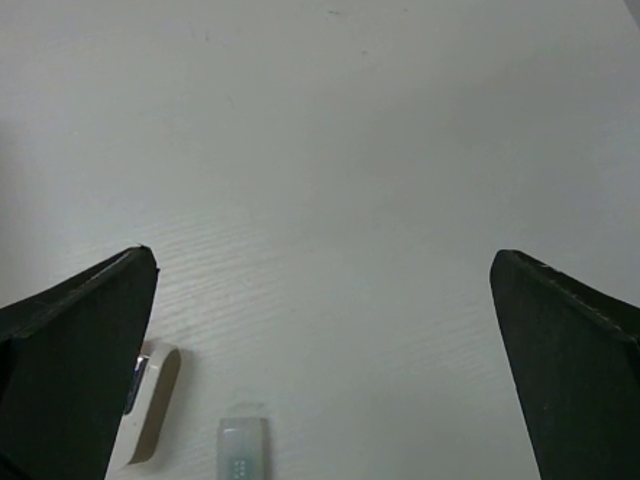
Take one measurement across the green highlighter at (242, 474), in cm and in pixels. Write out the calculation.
True span ≈ 2.3 cm
Opposite edges: (217, 474), (264, 474)
Apparent span = 264 - 217 = 47 px
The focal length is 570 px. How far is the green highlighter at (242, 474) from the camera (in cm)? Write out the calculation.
Distance from the camera = focal length · true span / apparent span = 570 · 2.3 / 47 = 27.9 cm
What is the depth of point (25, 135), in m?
0.38
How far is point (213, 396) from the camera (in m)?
0.31
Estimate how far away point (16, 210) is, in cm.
36.2
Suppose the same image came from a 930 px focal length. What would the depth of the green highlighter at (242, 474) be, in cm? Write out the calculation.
Distance from the camera = focal length · true span / apparent span = 930 · 2.3 / 47 = 45.5 cm
